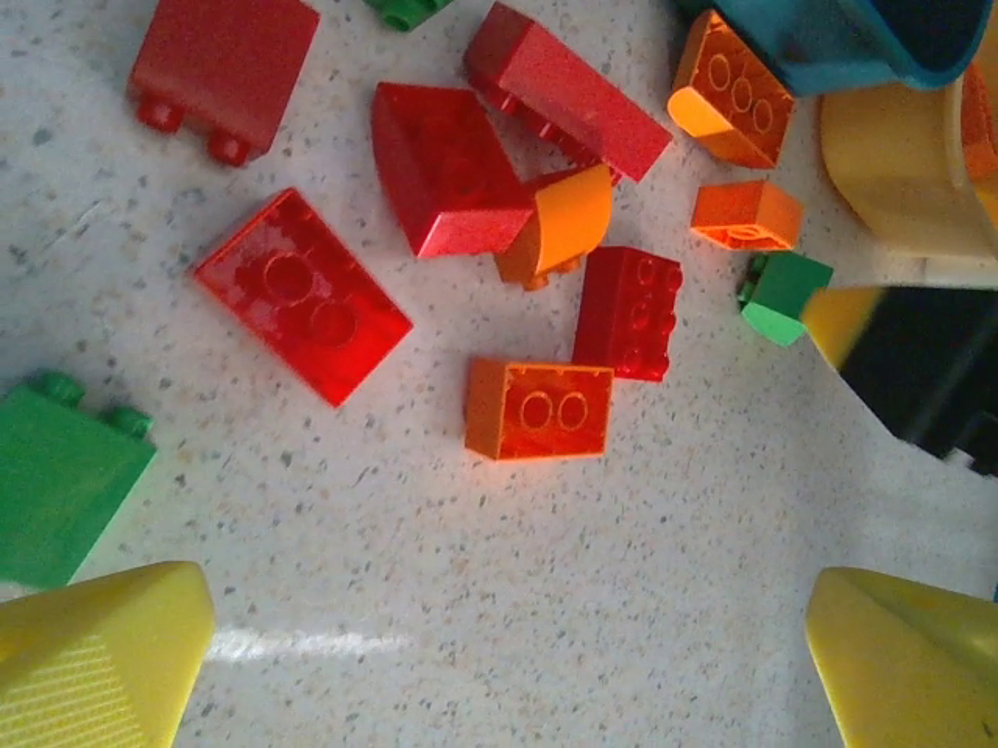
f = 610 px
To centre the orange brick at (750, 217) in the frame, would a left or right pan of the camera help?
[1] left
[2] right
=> 2
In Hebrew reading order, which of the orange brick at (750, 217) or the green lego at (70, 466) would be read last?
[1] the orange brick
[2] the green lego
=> 2
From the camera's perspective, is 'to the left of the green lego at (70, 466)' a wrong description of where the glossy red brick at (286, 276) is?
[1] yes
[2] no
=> 1
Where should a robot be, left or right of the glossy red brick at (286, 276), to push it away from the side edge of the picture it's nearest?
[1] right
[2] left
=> 2
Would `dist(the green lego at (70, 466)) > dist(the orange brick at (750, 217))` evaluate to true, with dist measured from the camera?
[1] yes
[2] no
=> 2
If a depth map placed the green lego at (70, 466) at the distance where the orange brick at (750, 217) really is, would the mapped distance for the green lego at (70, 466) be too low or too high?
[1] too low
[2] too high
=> 2
